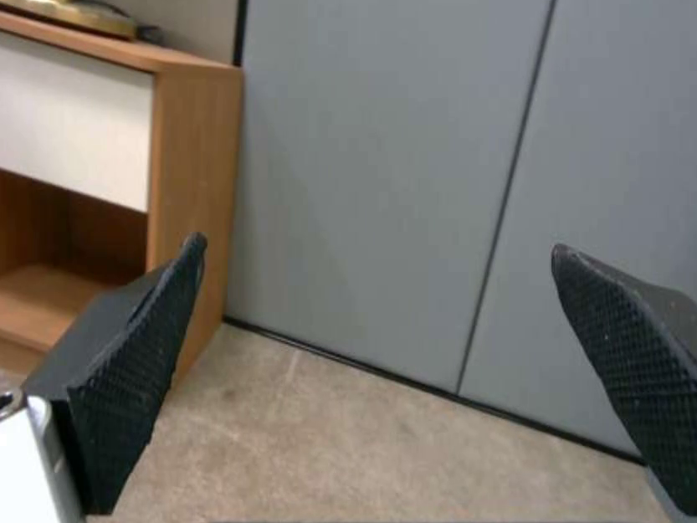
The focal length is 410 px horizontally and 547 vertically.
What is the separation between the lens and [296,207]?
0.834m

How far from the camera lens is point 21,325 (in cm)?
64.7

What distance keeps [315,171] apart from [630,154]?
59.1 centimetres

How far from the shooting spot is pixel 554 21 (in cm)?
70.8

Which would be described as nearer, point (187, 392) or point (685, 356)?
point (685, 356)

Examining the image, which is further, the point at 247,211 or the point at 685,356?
the point at 247,211

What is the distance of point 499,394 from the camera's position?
2.808ft

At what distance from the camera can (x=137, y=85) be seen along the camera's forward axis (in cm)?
51.0

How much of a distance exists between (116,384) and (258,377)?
717 millimetres

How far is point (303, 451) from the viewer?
64.8 centimetres

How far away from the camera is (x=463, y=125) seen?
76.0cm

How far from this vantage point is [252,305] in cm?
89.3

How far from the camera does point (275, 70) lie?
2.576ft

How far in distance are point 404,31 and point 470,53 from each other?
125 millimetres

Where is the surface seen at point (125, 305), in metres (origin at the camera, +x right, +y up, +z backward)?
(-0.051, -0.008, -0.092)

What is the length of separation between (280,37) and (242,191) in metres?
0.242

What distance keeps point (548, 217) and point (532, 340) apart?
19.2cm

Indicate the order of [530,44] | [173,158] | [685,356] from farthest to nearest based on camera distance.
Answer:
[530,44] → [173,158] → [685,356]

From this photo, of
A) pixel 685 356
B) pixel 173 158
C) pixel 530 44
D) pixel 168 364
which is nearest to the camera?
pixel 685 356

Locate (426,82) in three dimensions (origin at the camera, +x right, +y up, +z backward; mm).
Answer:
(146, 251, -753)

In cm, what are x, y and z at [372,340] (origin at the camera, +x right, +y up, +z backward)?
(5.3, -12.9, -87.1)

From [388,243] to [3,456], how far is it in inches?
30.45
